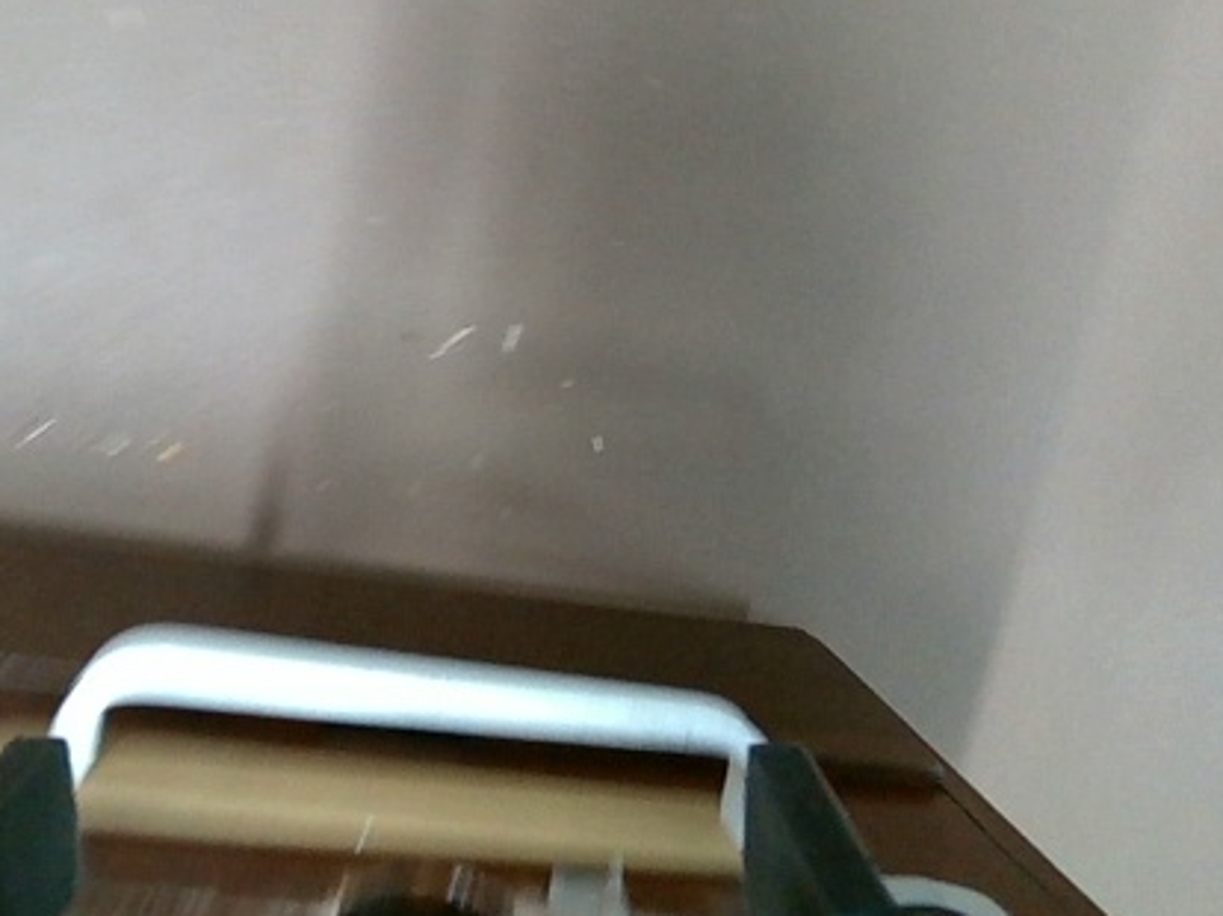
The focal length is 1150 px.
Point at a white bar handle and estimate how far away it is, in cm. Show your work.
Location: (388, 687)
Edges: (63, 705), (737, 708)
Apparent size = sqrt((737 - 63)**2 + (708 - 705)**2) = 674 px
True size ~ 15.8 cm
Depth = focal length * true size / apparent size = 1150 * 15.8 / 674 = 27.0 cm
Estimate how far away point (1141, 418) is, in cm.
44.1
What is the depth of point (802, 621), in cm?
43.9
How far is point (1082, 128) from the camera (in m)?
0.413
